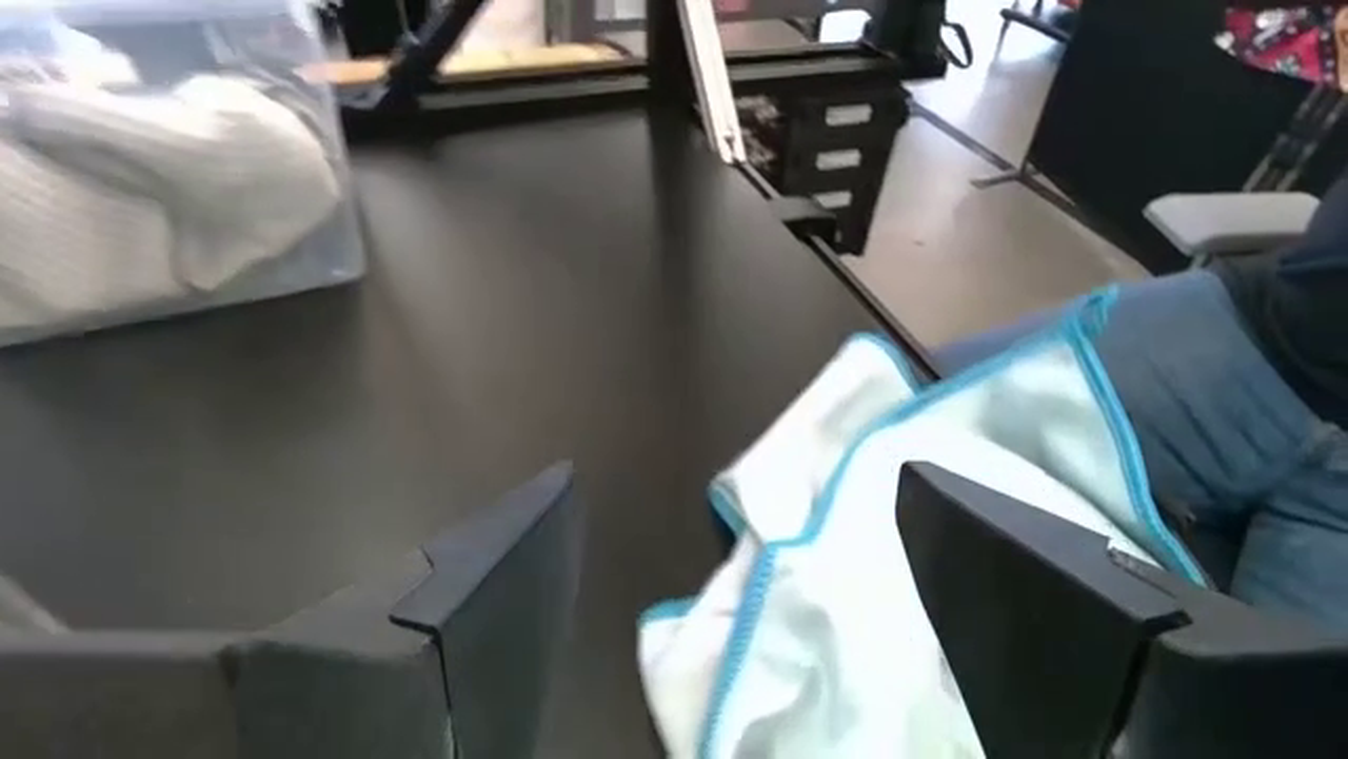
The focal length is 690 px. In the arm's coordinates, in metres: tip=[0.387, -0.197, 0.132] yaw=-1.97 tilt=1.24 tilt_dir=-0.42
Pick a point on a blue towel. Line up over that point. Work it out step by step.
Blue towel: at (885, 570)
Where the gripper would land: below the picture
Gap right in the picture: about 0.061 m
Gap up in the picture: about 0.061 m
Picture right, in the arm's axes = (cos(yaw), sin(yaw)) = (cos(-1.97), sin(-1.97)) = (-0.389, -0.921)
Picture up, in the arm's axes = (-sin(yaw), cos(yaw)) = (0.921, -0.389)
Move = gap right * picture right + gap up * picture up = 0.061 * (-0.389, -0.921) + 0.061 * (0.921, -0.389) = (0.032, -0.080) m
New position = tip + move = (0.387, -0.197) + (0.032, -0.080) = (0.419, -0.277) m
Length of the move = sqrt(0.032^2 + (-0.080)^2) = 0.086 m
Lined up before the move (within 0.02 m)? 0.086 >= 0.02, so no
